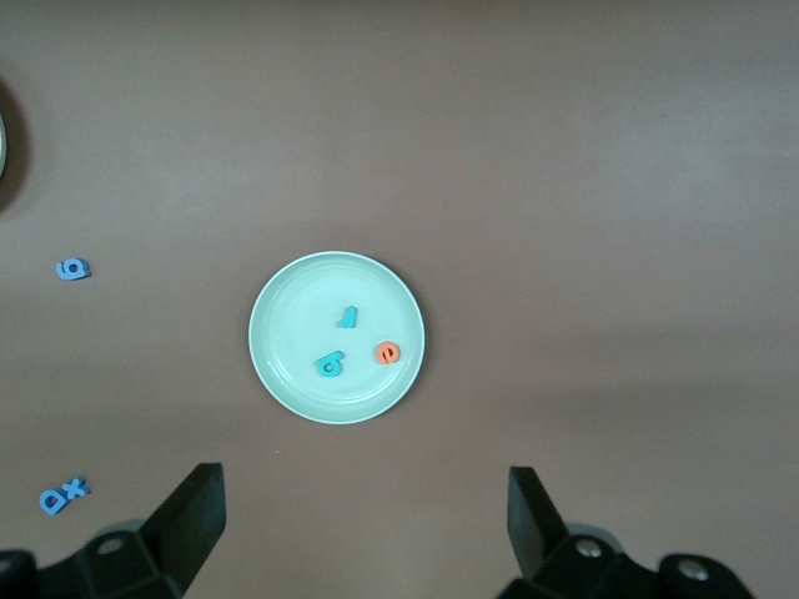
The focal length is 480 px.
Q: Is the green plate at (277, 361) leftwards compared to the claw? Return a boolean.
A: True
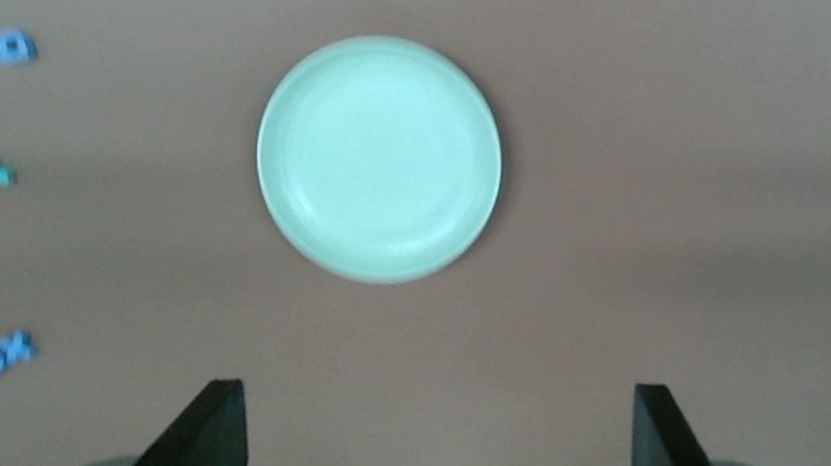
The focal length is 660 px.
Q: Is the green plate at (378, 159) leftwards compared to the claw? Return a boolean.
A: True
